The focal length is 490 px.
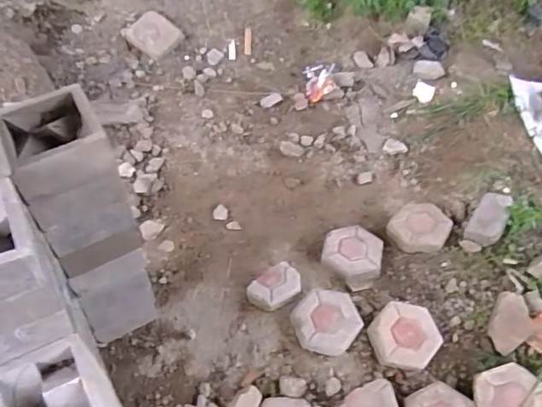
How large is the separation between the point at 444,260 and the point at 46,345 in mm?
1304

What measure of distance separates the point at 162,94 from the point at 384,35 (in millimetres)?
1111

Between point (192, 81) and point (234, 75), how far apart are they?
208 mm

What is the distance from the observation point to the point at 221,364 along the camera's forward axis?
1.50 m

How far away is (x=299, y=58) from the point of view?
2470mm

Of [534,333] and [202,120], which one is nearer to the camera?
[534,333]

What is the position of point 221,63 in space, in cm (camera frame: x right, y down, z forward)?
(-23.1, -64.5, 233.1)

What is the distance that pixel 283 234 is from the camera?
1893 mm

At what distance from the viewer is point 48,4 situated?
2161mm

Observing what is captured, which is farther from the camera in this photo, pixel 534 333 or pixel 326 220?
pixel 326 220

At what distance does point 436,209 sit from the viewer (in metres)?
1.83

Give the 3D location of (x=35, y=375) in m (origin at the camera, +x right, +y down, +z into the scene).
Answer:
(-0.488, 0.355, 0.986)

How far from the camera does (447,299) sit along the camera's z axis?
164.2 centimetres

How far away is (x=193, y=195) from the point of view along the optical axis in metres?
1.97

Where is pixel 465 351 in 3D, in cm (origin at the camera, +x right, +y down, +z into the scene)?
(60.9, 46.4, 153.3)

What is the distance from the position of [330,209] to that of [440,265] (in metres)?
0.46

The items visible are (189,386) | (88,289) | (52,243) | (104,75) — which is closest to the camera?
(52,243)

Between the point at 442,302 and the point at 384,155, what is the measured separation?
0.69 metres

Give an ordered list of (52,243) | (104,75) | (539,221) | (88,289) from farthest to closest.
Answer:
(104,75)
(539,221)
(88,289)
(52,243)

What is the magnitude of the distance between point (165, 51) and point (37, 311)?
1.64 metres

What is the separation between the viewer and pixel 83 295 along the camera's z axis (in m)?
1.32

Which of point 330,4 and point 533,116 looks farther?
point 330,4

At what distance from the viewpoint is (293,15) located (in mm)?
2491
